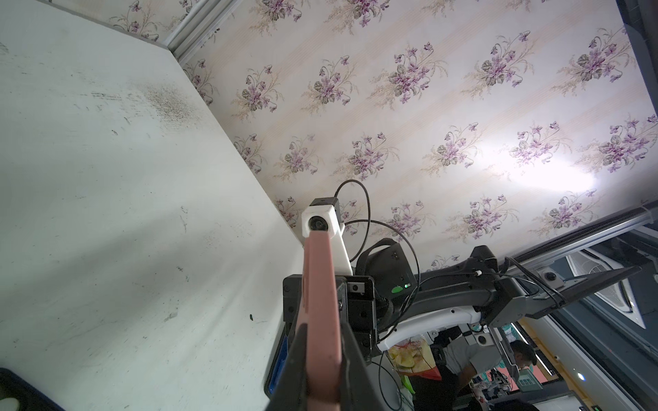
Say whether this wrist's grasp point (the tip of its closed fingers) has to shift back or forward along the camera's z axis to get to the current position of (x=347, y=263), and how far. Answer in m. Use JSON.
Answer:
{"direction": "forward", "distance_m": 0.185}

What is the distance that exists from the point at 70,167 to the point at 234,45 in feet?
1.746

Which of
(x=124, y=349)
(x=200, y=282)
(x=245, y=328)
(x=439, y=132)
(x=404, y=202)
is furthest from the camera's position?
(x=404, y=202)

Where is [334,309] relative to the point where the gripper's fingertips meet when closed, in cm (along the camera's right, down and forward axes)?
(0.3, -1.7, -1.8)

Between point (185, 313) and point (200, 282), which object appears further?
point (200, 282)

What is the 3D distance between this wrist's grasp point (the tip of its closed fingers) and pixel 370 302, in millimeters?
180

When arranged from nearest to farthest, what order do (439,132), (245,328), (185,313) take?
(185,313)
(245,328)
(439,132)

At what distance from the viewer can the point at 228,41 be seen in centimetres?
65.3

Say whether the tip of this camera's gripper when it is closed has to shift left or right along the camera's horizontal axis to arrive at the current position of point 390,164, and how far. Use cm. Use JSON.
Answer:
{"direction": "right", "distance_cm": 20.1}

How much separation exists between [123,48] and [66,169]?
32.4cm

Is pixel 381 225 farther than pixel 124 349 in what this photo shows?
Yes

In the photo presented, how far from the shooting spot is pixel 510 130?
0.637 meters

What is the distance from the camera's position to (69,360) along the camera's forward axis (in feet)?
0.692

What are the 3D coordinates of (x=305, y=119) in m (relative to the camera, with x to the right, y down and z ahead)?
(-0.060, -0.236, 0.695)

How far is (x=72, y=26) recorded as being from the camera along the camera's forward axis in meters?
0.384

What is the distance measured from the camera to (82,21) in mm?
408

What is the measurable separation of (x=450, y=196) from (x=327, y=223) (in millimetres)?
595

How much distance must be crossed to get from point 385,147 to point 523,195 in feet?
1.397

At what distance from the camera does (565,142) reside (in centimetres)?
62.6

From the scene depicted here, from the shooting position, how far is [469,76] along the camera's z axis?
614 millimetres

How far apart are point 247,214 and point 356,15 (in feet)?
1.825

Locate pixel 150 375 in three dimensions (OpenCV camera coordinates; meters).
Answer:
(-0.193, 0.179, 0.255)

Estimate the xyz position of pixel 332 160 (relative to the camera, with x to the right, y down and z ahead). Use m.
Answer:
(0.025, -0.125, 0.721)

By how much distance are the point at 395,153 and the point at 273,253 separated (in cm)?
44.1

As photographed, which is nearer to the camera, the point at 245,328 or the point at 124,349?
the point at 124,349

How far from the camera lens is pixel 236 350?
35.8 centimetres

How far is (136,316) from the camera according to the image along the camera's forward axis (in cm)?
27.0
